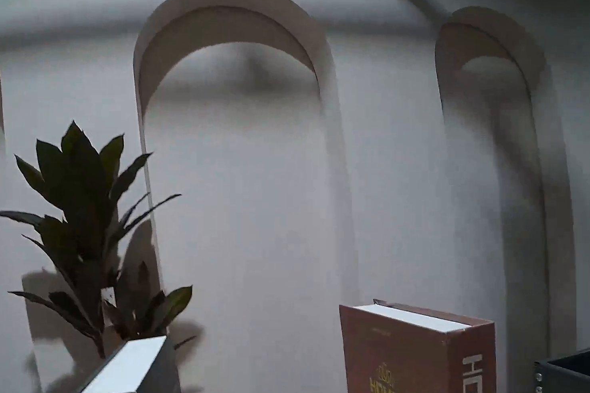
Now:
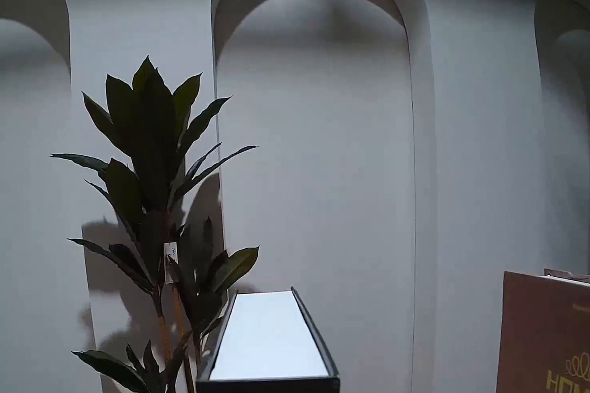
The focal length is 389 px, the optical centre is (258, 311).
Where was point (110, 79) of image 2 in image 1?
[40, 143]
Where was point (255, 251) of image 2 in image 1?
[189, 290]
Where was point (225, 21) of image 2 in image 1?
[149, 76]
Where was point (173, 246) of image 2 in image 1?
[110, 291]
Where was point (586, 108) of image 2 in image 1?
[492, 130]
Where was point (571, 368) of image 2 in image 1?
[379, 375]
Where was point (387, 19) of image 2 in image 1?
[299, 66]
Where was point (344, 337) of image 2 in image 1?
[284, 362]
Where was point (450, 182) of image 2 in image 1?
[364, 213]
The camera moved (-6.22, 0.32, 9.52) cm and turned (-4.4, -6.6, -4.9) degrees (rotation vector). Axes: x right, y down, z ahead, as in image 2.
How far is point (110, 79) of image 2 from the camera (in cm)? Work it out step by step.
Same point in image 1: (40, 143)
Lens distortion: too large to triangulate
Estimated depth ≈ 91.4 cm
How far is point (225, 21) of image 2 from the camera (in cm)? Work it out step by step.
Same point in image 1: (149, 76)
Lens distortion: too large to triangulate
Estimated depth ≈ 139.7 cm
